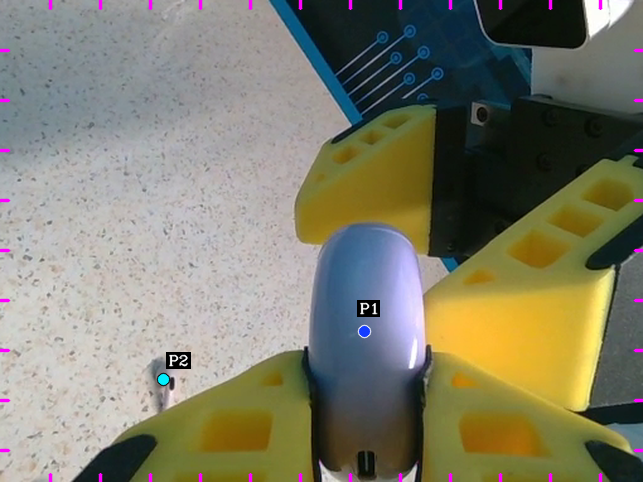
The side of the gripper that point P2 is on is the left.
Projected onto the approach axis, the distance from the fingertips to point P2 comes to 6.0 in.
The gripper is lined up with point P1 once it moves 0.0 in left and 0.8 in up.
